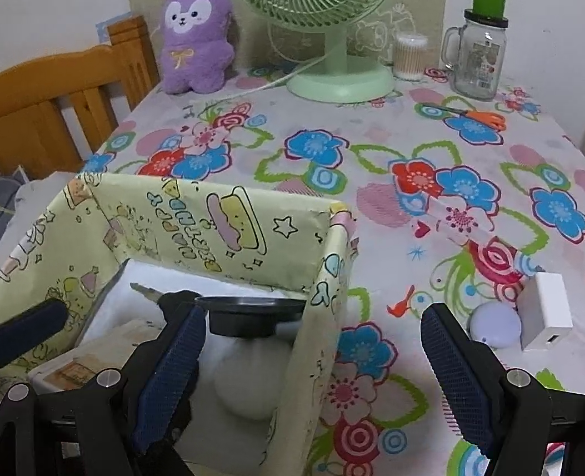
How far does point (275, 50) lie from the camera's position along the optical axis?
56.5 cm

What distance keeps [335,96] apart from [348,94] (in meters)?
0.02

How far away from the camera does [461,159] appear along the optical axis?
348 millimetres

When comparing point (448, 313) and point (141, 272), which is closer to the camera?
point (448, 313)

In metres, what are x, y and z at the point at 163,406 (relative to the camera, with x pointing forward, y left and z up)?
(0.081, 0.036, -0.046)

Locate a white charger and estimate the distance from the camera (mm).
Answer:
[545, 310], 177 mm

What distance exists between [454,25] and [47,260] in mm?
683

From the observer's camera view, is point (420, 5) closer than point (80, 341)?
No

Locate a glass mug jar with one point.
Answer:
(479, 59)

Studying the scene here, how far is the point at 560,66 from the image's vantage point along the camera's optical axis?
48.8 centimetres

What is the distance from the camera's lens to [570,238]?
0.26 meters

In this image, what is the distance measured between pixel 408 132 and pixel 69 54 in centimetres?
68.4

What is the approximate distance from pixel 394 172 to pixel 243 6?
42.7 cm

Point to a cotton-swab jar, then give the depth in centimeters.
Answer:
(411,57), 48.0 centimeters

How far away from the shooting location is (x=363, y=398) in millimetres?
194

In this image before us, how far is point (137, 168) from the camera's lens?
388mm

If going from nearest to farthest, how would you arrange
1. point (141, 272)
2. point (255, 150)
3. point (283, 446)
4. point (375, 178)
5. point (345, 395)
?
1. point (283, 446)
2. point (345, 395)
3. point (141, 272)
4. point (375, 178)
5. point (255, 150)

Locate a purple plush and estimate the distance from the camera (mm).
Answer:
(196, 31), 458 mm

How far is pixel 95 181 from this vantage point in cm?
21.3

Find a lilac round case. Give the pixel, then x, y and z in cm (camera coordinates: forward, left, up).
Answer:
(495,324), at (20.4, -14.0, -6.3)

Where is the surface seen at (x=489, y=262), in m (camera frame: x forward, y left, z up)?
(0.250, -0.163, -0.023)

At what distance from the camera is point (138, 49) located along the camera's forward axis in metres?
0.53
